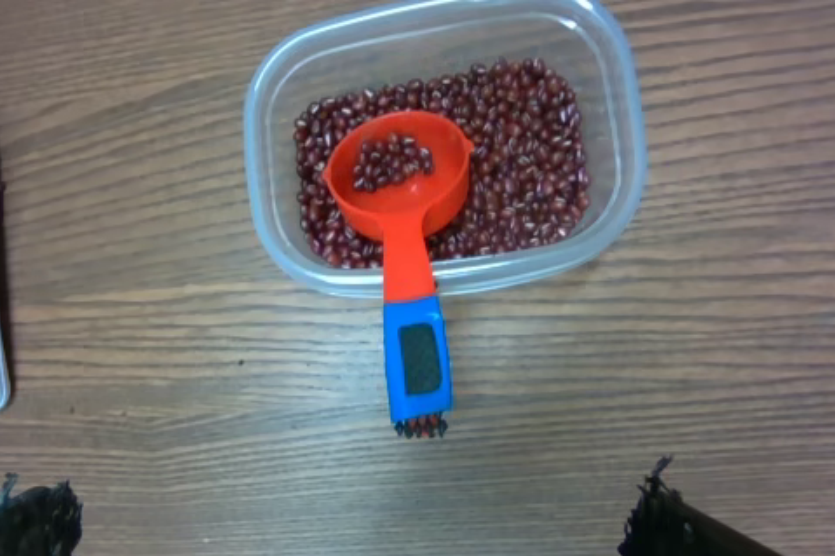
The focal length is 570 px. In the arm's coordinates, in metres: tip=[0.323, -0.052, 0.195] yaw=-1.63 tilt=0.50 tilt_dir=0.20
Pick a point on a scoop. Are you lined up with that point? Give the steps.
Scoop: pixel (415, 373)
Spot straight below the gripper: (401, 426)
Gap right in the picture ≈ 0.005 m
Gap up in the picture ≈ 0.018 m
Picture right, in the arm's axes = (cos(yaw), sin(yaw)) = (cos(-1.63), sin(-1.63)) = (-0.059, -0.998)
Picture up, in the arm's axes = (-sin(yaw), cos(yaw)) = (0.998, -0.059)
Move = gap right * picture right + gap up * picture up = 0.005 * (-0.059, -0.998) + 0.018 * (0.998, -0.059) = (0.018, -0.006) m
Goal = tip + move = (0.323, -0.052) + (0.018, -0.006) = (0.341, -0.058) m
Length of the move = sqrt(0.018^2 + (-0.006)^2) = 0.019 m
Lined up (within 0.02 m)? 0.019 < 0.02, so yes
